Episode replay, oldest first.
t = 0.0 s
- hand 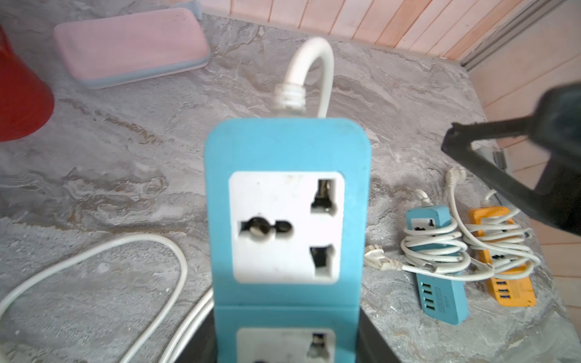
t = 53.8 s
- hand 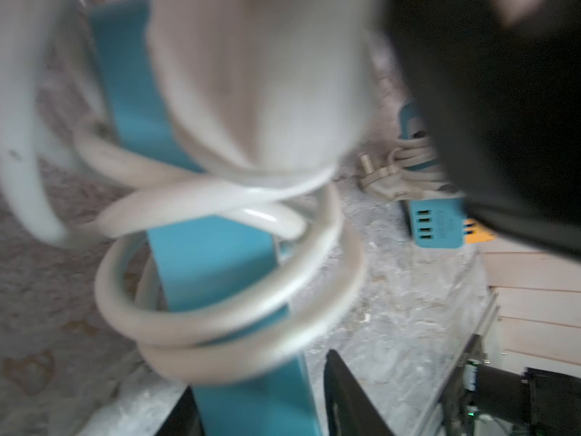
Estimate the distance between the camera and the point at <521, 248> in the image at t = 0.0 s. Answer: 32.4 cm.
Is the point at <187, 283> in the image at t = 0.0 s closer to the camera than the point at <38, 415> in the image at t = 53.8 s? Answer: No.
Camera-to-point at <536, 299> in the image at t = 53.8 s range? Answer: 57.8 cm.
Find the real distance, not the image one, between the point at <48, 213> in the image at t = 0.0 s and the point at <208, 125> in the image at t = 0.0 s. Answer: 19.5 cm.
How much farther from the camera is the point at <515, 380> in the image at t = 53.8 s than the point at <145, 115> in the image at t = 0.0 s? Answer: 8.5 cm.
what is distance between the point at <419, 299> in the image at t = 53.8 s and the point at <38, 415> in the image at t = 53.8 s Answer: 34.3 cm.
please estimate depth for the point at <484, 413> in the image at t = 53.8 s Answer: 36.7 cm.
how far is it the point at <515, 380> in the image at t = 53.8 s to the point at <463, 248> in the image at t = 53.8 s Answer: 18.9 cm.
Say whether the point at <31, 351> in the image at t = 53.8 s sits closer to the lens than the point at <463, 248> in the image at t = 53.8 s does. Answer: Yes.
